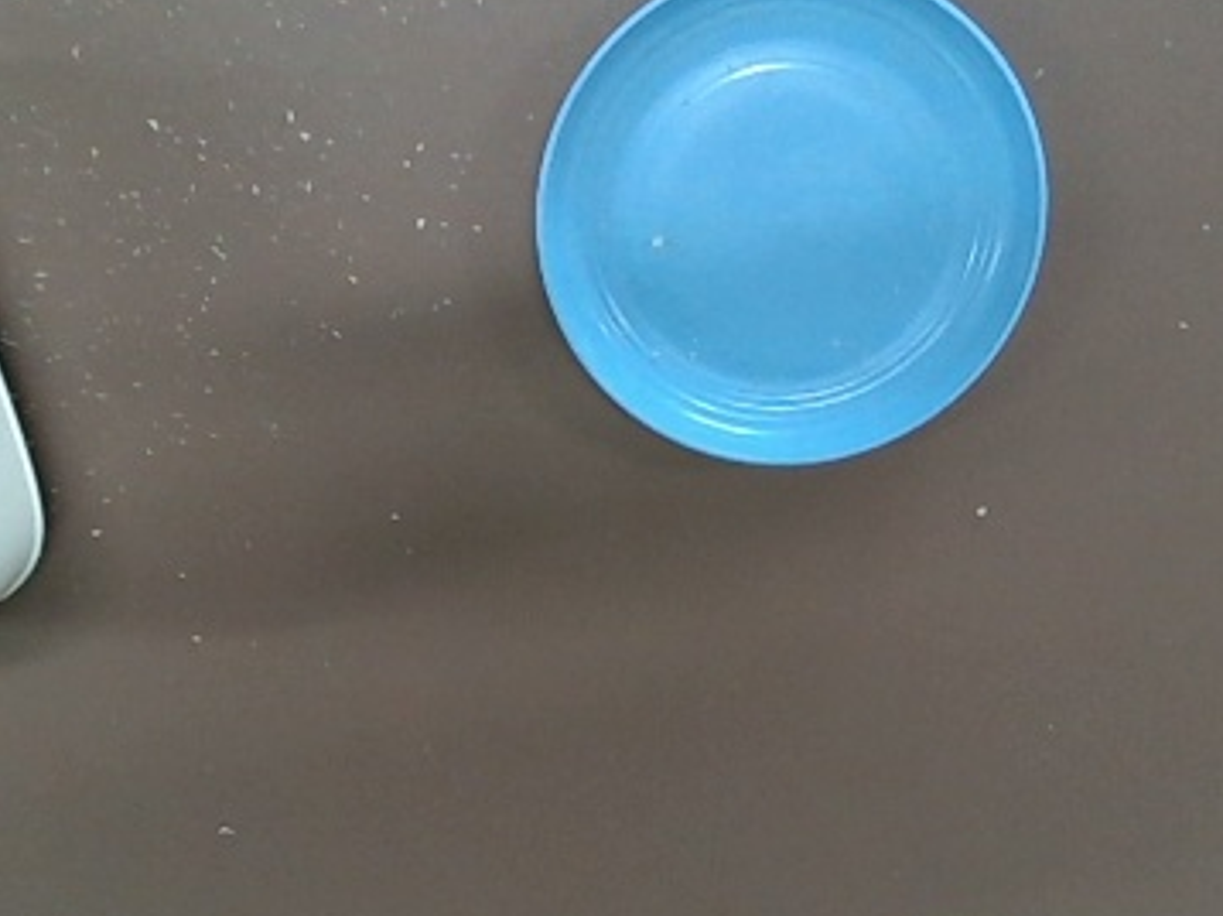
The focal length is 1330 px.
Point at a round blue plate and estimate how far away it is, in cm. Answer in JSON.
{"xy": [790, 189], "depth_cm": 52.6}
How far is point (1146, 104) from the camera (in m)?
0.52
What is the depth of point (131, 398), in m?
0.56
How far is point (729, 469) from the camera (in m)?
0.57
